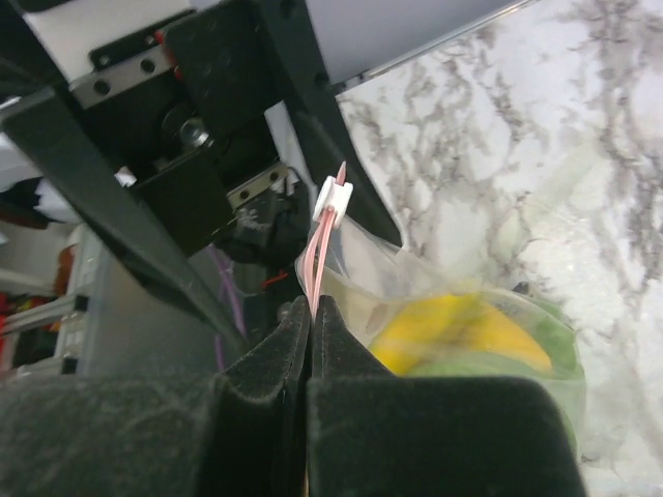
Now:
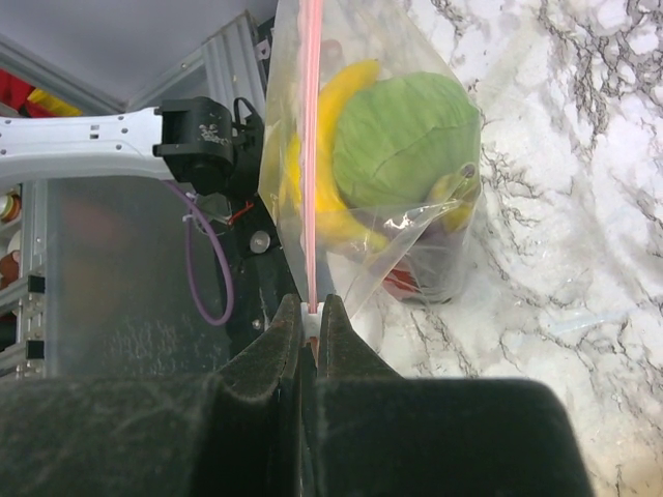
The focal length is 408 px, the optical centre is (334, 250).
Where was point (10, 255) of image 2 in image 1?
[68, 249]
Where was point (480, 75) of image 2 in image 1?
[531, 187]
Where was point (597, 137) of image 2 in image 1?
[649, 281]
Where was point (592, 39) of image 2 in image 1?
[656, 173]
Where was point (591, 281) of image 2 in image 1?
[622, 441]
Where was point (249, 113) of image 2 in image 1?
[296, 180]
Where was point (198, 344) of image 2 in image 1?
hidden
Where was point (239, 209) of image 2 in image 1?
[273, 277]
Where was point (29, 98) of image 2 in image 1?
hidden
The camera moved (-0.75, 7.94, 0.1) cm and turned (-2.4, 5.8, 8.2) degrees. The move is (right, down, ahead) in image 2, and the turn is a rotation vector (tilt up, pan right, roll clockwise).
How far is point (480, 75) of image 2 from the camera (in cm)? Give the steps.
In image 1: (531, 187)
Lens distortion: small
Corrected for the turn = (531, 187) rotated by (2.4, -5.8, -8.2) degrees = (472, 149)
Shift in y = 149 - 75 = 74 px
Pixels from centre = 149 - 250 = -101 px
Depth = (focal length · move down - pixels from centre · move ahead) / shift = (408 · 7.94 - (-101) · 0.1) / 74 = (3239.52 - (-10.1)) / 74 = 3249.62 / 74 = 43.9 cm
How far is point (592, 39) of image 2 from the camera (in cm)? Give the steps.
In image 1: (656, 173)
Lens distortion: small
Corrected for the turn = (656, 173) rotated by (2.4, -5.8, -8.2) degrees = (583, 121)
Shift in y = 121 - 39 = 82 px
Pixels from centre = 121 - 250 = -129 px
Depth = (focal length · move down - pixels from centre · move ahead) / shift = (408 · 7.94 - (-129) · 0.1) / 82 = (3239.52 - (-12.9)) / 82 = 3252.42 / 82 = 39.7 cm
